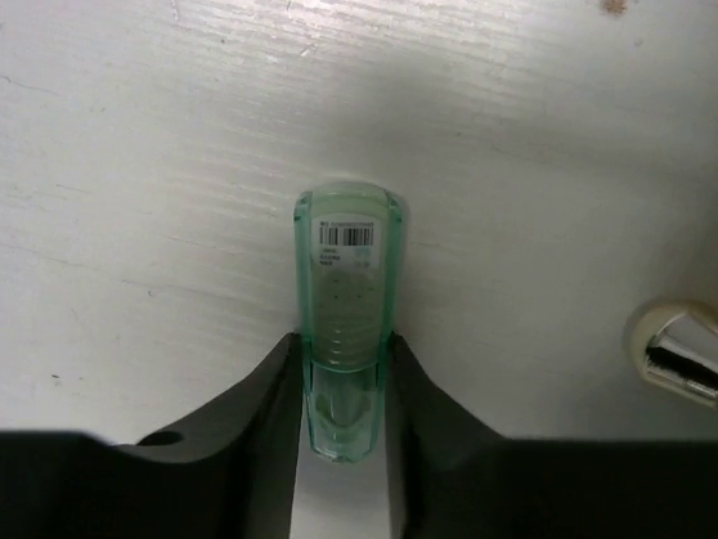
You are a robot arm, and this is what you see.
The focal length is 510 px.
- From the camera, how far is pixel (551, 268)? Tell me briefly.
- About 136 millimeters.
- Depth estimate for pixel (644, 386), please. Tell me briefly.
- 146 millimeters or so.
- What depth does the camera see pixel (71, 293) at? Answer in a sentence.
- It's roughly 147 millimeters from the lens.
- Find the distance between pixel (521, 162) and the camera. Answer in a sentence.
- I'd estimate 127 millimeters.
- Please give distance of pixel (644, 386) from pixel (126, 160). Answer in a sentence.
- I get 159 millimeters.
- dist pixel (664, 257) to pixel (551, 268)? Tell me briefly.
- Roughly 30 millimeters.
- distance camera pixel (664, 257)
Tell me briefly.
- About 133 millimeters from the camera.
